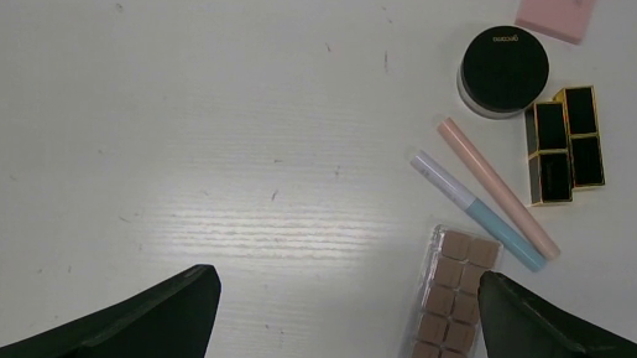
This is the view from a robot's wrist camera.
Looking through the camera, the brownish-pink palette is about 14 inches away.
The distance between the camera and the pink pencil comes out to 14 inches.
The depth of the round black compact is 14 inches.
